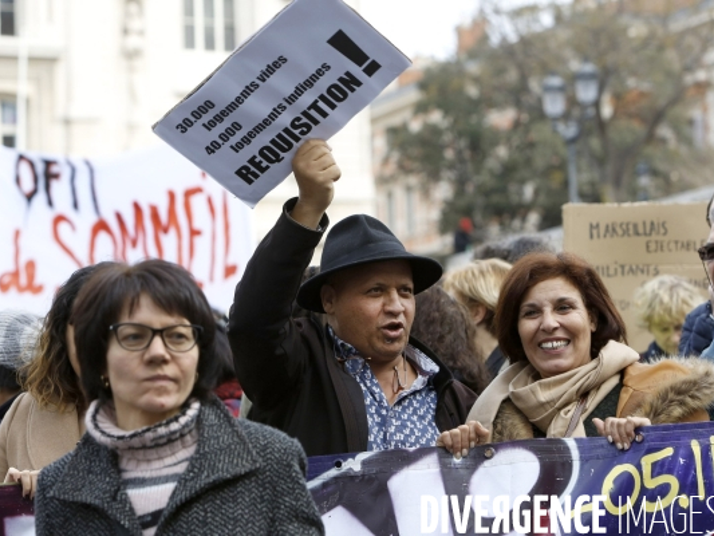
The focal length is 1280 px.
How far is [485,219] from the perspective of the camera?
1565 inches

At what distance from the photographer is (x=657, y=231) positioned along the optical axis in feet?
23.8

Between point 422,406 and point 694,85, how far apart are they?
30.3 m

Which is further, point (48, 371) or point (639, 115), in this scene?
point (639, 115)

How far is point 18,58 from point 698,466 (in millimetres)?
29052

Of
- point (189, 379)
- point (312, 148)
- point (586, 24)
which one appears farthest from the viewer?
point (586, 24)

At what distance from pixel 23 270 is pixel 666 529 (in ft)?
17.8

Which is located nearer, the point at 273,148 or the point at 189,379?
the point at 189,379

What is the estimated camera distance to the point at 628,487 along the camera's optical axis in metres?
3.68

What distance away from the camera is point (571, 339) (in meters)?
3.89

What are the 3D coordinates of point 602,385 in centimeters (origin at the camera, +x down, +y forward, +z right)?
(35, 381, 73)

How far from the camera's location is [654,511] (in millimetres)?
3661

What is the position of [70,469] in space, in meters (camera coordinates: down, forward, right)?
(0.44, 2.76, -0.62)

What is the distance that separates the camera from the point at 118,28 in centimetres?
3145

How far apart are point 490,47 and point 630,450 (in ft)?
97.6

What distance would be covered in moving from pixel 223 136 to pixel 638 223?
13.4ft

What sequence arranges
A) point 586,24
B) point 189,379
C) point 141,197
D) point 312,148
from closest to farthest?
1. point 189,379
2. point 312,148
3. point 141,197
4. point 586,24

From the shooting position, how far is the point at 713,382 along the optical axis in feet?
12.1

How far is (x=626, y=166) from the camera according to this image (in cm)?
3376

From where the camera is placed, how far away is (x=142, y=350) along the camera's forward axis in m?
2.72

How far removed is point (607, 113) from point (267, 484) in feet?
135

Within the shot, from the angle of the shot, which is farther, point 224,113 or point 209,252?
point 209,252

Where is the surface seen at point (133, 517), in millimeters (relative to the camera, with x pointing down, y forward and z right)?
(519, 2658, -465)
